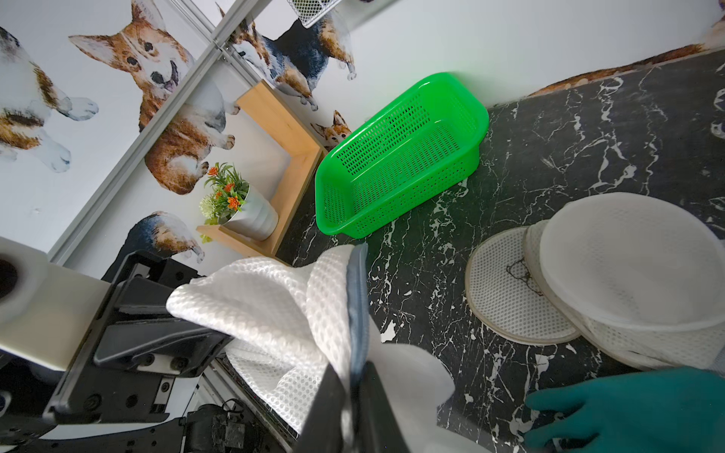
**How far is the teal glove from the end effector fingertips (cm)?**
~33.5 cm.

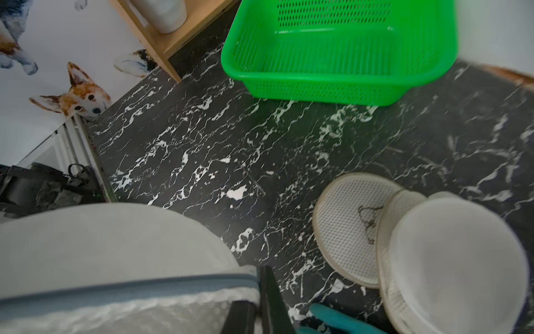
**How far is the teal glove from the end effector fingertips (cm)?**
~23.4 cm.

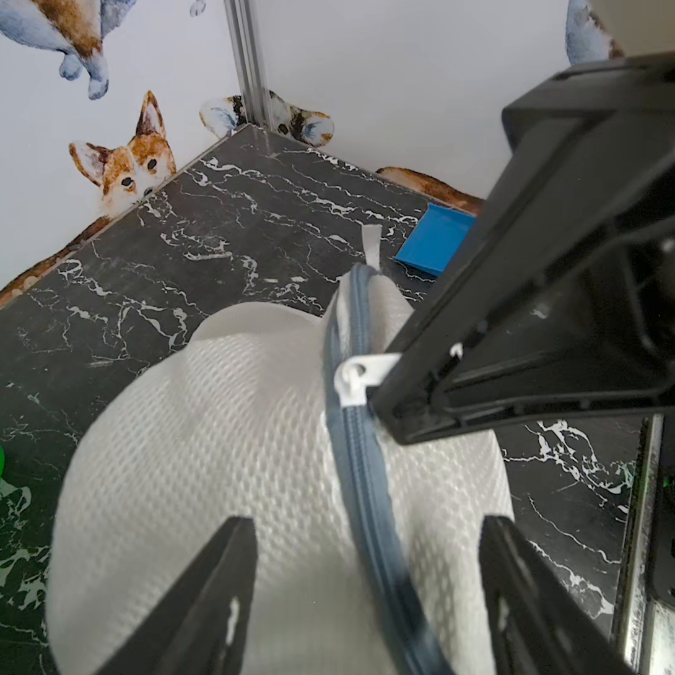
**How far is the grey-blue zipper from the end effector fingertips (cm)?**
~2.7 cm.

